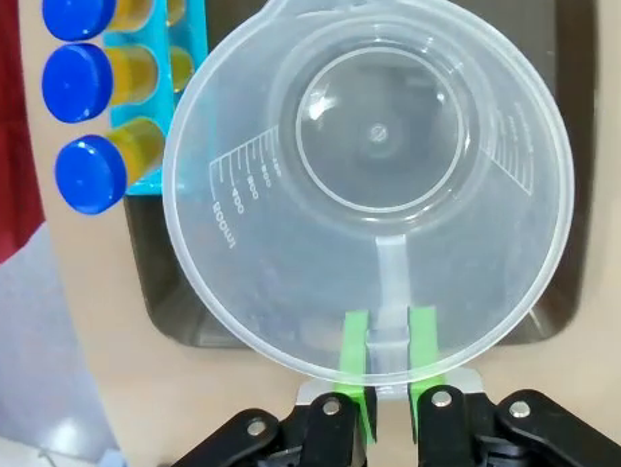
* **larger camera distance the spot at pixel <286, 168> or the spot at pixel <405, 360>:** The spot at pixel <286, 168>
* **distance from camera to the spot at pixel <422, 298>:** 0.141 m
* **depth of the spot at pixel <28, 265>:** 1.499 m
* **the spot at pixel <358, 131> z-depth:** 0.200 m
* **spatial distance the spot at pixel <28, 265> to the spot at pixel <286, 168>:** 1.638 m
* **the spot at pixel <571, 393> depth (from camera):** 0.338 m
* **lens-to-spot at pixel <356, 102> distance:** 0.194 m
